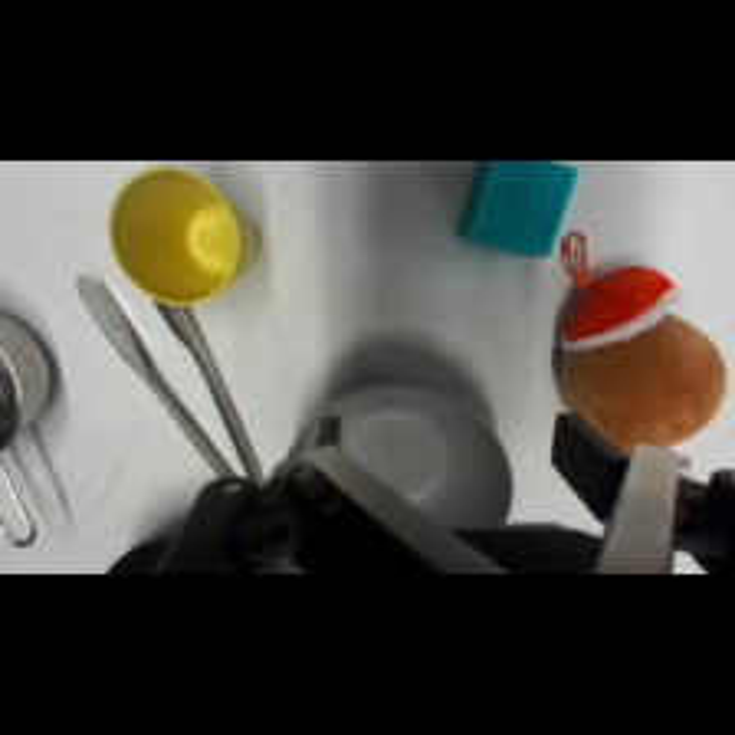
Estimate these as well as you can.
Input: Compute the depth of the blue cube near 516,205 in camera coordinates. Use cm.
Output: 25.6 cm
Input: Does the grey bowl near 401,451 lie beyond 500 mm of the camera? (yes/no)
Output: No
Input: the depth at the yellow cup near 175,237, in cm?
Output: 29.9 cm
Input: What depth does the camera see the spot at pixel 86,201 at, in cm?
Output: 30.8 cm
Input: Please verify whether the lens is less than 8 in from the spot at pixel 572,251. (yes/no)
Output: No
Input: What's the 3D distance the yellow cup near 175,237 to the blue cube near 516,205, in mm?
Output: 245 mm
